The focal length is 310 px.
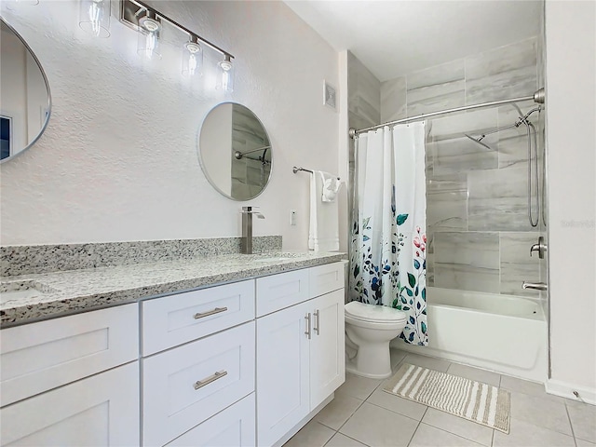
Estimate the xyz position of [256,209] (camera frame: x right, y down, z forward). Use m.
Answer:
(-0.25, -0.09, 1.88)

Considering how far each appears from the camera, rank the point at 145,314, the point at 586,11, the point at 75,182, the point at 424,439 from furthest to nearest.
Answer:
the point at 586,11 → the point at 424,439 → the point at 75,182 → the point at 145,314

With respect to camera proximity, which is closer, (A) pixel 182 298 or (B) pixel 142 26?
(A) pixel 182 298

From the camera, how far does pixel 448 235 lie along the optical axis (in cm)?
300

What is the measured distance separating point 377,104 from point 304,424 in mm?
2981

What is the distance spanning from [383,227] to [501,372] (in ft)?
4.24

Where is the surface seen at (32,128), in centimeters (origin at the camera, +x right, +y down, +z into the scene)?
(-89, -32, 104)

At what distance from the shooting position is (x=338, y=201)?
8.63ft

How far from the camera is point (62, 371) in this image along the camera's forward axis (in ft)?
2.29

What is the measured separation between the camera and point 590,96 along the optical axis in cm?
179

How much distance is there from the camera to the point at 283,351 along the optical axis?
4.42ft

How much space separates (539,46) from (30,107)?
10.3ft

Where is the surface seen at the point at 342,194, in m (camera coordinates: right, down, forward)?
(0.38, -0.25, 2.68)

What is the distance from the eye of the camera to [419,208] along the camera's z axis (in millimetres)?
2350

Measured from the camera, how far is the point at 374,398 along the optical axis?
1874 mm

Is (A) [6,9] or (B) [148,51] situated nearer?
(A) [6,9]

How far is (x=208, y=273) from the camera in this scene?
3.49ft

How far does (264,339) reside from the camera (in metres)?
1.25

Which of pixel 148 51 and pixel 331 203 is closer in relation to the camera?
pixel 148 51

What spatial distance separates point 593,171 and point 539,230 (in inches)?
34.4

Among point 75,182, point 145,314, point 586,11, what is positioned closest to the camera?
point 145,314

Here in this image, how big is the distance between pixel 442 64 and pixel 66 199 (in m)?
3.27

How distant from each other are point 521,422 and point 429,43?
2.77m
